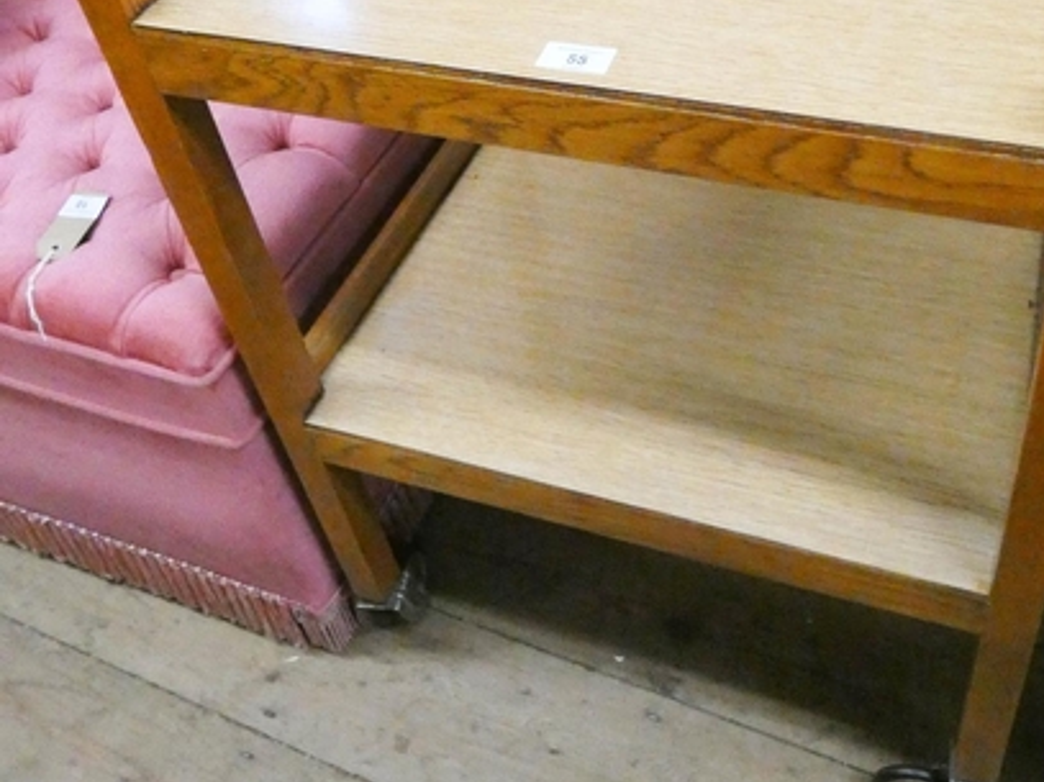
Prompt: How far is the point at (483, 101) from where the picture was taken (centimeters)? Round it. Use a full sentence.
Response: The point at (483, 101) has a depth from the camera of 108 centimetres.

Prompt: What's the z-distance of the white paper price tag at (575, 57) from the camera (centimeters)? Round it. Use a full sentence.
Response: The white paper price tag at (575, 57) lies at roughly 108 centimetres from the camera.

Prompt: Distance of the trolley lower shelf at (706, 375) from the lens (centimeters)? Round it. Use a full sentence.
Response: Along the camera's viewing axis, the trolley lower shelf at (706, 375) is 138 centimetres out.

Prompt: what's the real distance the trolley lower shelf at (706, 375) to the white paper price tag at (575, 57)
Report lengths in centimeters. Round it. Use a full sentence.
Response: The distance from the trolley lower shelf at (706, 375) to the white paper price tag at (575, 57) is 38 centimetres.

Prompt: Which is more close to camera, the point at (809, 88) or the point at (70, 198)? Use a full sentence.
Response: Between the point at (809, 88) and the point at (70, 198), the lens is nearest to the point at (809, 88).

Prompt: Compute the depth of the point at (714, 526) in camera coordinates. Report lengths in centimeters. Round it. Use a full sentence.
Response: Seen from the camera, the point at (714, 526) lies at a depth of 128 centimetres.

